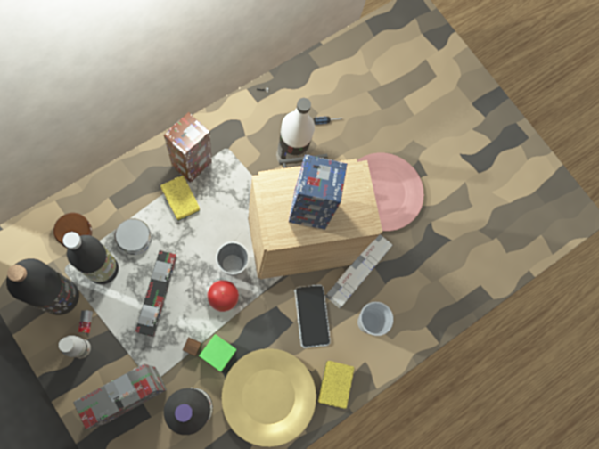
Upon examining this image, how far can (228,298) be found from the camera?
1.416 metres

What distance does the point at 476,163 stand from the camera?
1.648m

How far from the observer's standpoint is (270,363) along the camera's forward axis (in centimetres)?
144.6

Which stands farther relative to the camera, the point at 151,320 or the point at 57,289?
the point at 151,320

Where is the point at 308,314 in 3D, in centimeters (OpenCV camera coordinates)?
(2.3, 21.9, 148.6)

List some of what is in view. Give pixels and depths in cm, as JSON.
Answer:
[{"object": "bottle", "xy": [42, 287], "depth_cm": 120.2}, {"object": "box", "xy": [189, 147], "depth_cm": 136.0}]

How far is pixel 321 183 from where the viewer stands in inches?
41.02

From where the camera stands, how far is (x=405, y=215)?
5.170 feet

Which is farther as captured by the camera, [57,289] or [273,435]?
[273,435]

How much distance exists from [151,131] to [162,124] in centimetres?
4.1

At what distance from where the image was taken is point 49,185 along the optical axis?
1.840m

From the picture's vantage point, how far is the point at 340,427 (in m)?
2.097

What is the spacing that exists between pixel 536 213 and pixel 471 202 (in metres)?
0.174

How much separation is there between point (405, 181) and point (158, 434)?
34.09 inches

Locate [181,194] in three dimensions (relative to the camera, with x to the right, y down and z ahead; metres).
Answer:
(-0.292, -0.074, 1.510)

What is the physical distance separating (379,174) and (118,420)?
87.3cm

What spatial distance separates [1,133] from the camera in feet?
4.782

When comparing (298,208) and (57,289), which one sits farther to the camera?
(57,289)
